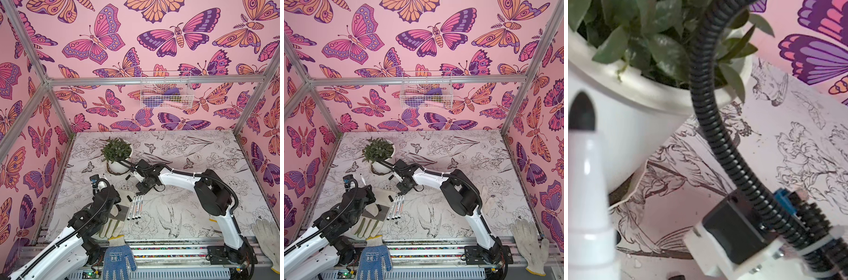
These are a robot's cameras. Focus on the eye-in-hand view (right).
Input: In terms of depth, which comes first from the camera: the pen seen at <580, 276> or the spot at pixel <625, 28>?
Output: the pen seen at <580, 276>
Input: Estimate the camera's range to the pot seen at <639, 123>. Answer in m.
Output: 0.233m
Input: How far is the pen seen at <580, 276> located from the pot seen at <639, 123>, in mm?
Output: 184mm
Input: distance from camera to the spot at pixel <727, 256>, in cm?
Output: 22.2cm
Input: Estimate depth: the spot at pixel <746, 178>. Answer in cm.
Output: 19.9cm
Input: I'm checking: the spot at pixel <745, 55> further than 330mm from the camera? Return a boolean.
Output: false
